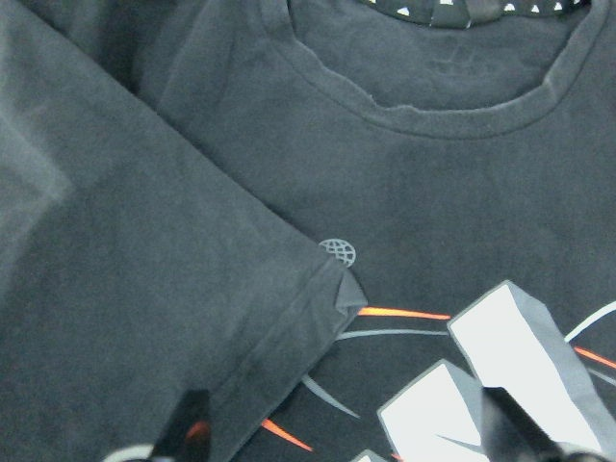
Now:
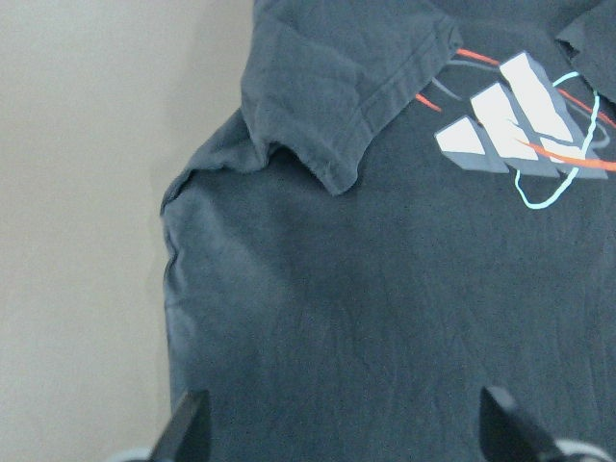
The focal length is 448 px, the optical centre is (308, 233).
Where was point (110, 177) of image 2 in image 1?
out of view
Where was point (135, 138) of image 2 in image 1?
out of view
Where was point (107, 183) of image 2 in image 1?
out of view
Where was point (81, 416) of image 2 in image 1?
out of view
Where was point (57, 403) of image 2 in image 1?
out of view
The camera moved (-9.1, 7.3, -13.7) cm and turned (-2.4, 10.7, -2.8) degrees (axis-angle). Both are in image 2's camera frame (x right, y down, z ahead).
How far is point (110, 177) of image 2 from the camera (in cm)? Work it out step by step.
Match in image 1: out of view, so can't triangulate
Estimated depth ≈ 25.5 cm
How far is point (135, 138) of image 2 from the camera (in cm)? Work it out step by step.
Match in image 1: out of view, so can't triangulate
Estimated depth ≈ 27.0 cm
